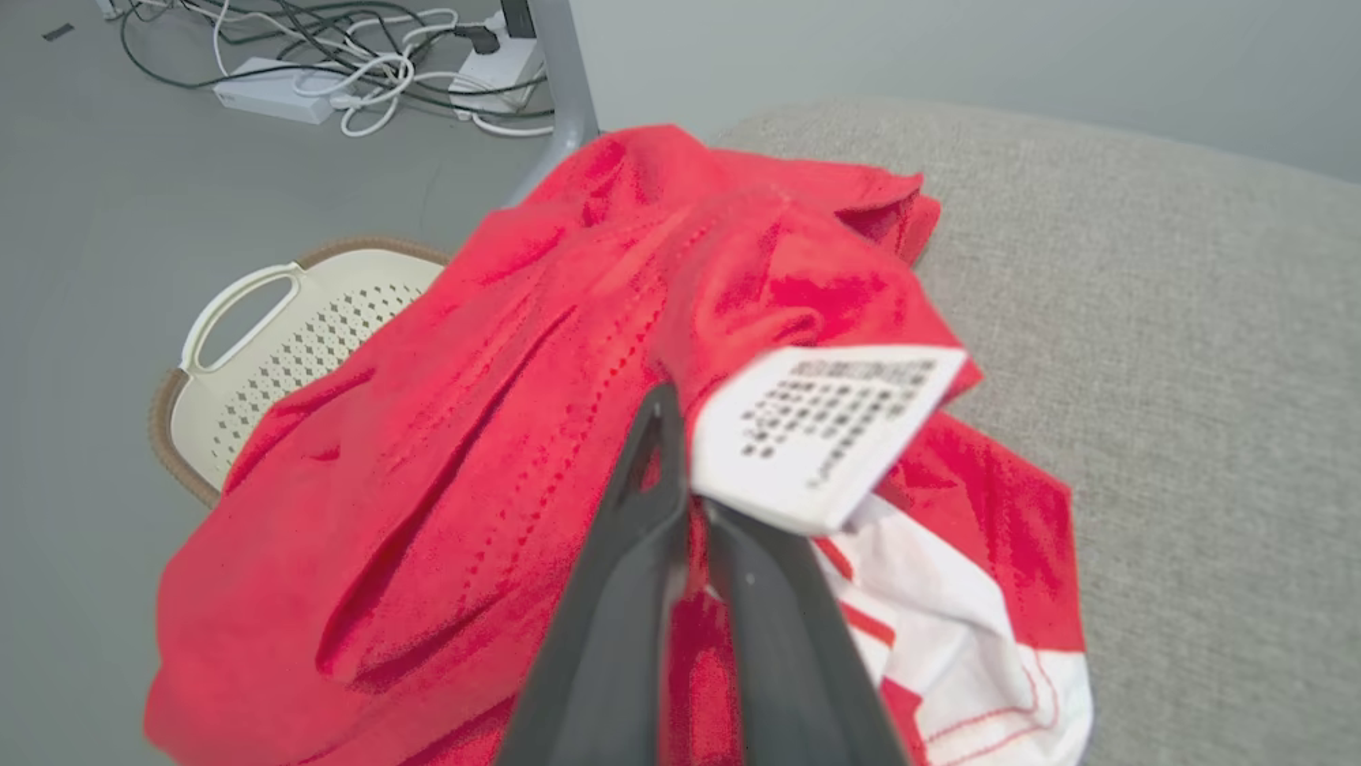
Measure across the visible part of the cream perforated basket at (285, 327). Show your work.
True span: about 23.0 cm
Endpoints: (158, 457), (375, 237)
Apparent span = sqrt((375 - 158)^2 + (457 - 237)^2) = 309 px
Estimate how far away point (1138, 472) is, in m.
0.16
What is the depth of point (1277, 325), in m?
0.19
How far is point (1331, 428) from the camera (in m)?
0.17
